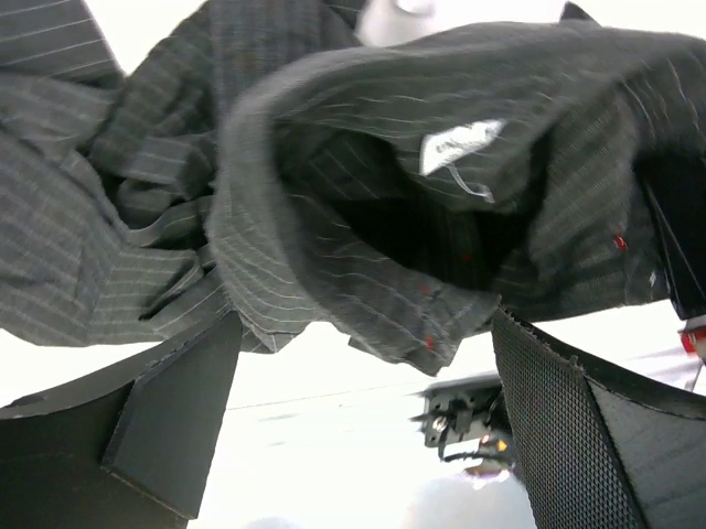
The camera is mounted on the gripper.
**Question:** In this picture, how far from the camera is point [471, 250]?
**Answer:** The estimated depth of point [471, 250] from the camera is 0.354 m.

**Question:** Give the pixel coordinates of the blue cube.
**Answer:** I can't spot any blue cube.

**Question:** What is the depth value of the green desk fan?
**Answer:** There isn't a green desk fan in this view.

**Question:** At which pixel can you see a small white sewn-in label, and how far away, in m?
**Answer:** [458, 143], 0.167 m

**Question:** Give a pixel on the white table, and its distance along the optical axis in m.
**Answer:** [331, 386], 0.399 m

